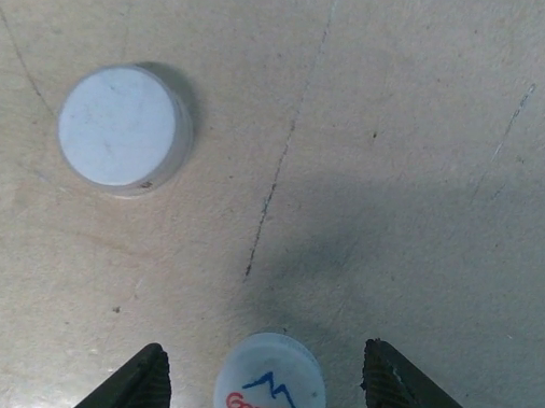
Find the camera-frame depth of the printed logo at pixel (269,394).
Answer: 4.4 in
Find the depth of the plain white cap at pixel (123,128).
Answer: 5.0 in
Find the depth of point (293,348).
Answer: 4.6 in
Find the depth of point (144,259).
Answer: 5.2 in
